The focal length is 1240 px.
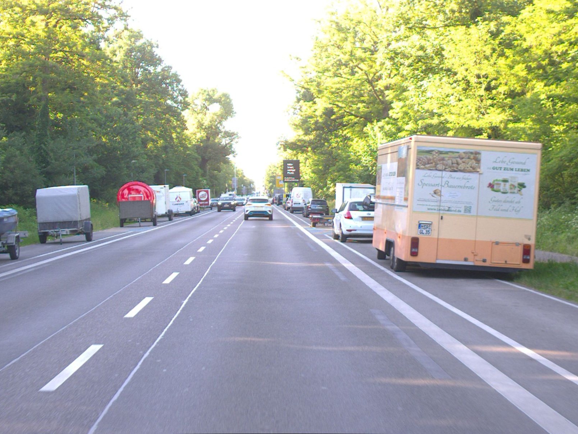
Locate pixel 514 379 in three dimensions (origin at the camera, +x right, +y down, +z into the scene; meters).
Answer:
(1.90, 1.36, 10.45)

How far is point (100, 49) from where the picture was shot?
244 ft

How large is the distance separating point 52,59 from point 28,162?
751cm

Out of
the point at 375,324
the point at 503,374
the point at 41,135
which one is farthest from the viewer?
the point at 41,135

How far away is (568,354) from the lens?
1213cm

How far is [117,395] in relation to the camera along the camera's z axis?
939 centimetres

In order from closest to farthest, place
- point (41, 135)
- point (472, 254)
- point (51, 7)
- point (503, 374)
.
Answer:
1. point (503, 374)
2. point (472, 254)
3. point (51, 7)
4. point (41, 135)

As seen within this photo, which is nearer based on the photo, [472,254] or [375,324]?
[375,324]

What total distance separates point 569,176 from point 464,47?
17.4m

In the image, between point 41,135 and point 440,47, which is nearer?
point 440,47

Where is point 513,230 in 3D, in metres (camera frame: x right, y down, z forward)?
(4.30, 0.25, 23.75)

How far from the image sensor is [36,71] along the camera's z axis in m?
73.4

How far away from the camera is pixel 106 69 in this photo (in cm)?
7524

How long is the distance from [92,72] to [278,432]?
224ft

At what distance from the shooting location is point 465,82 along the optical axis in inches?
2373

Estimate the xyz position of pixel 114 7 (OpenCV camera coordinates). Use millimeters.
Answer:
(-10336, -12328, 73110)

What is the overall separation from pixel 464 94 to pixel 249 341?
50247 millimetres

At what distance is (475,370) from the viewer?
36.3ft

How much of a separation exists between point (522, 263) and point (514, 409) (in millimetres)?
15044

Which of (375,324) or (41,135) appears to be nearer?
(375,324)

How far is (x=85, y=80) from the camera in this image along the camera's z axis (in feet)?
245

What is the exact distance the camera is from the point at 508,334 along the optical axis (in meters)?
13.9

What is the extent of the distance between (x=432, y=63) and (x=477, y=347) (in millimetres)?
52877
